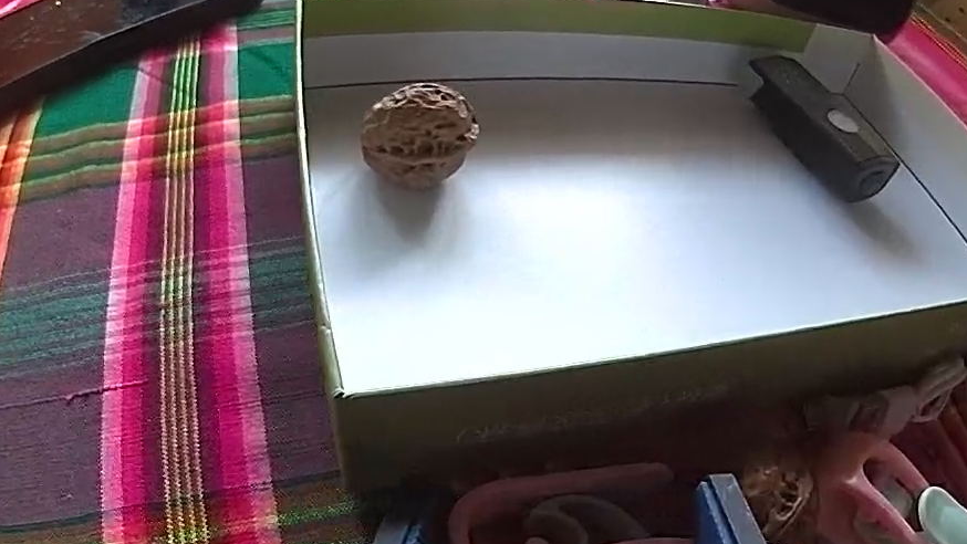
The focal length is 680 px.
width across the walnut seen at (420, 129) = 1.2 in.
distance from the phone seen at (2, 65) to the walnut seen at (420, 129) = 6.9 in.
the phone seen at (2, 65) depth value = 6.8 in.
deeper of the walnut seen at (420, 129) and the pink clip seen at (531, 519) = The walnut.
